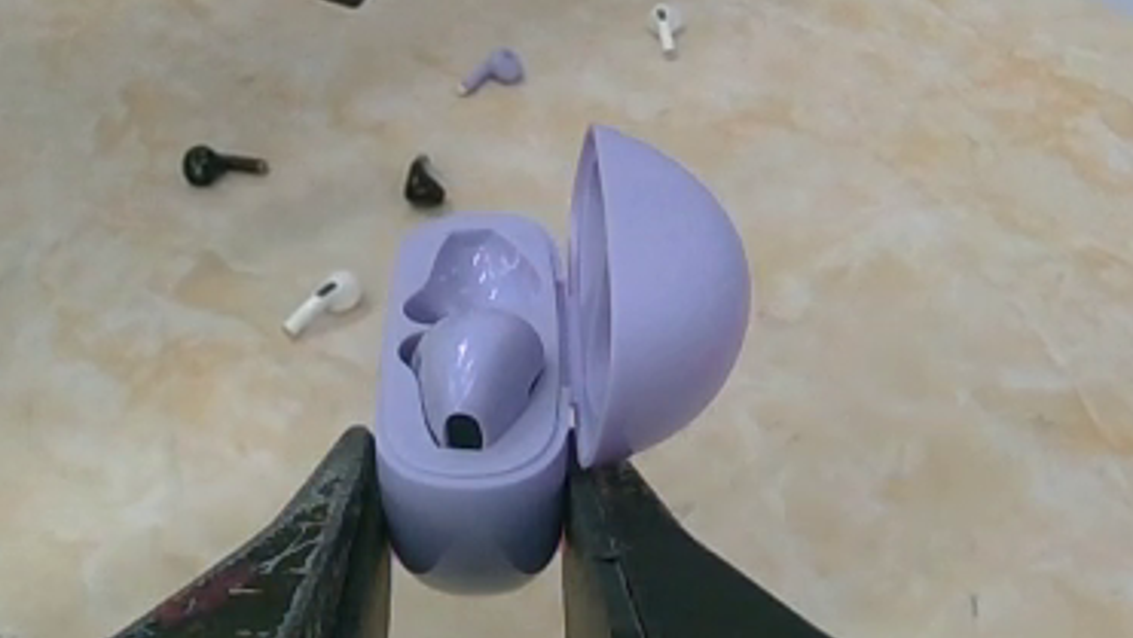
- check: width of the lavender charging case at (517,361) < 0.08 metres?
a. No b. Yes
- b
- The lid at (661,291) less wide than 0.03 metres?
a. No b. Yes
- b
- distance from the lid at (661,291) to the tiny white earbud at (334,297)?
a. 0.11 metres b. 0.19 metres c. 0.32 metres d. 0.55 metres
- c
